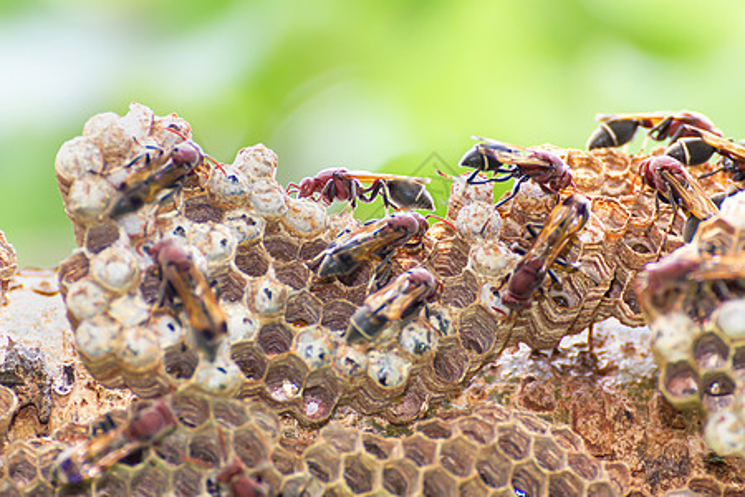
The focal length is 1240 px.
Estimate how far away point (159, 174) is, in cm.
9.5
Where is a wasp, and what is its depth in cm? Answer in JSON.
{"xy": [356, 193], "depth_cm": 11.8}
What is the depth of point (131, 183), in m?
0.094
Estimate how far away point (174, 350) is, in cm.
9.3
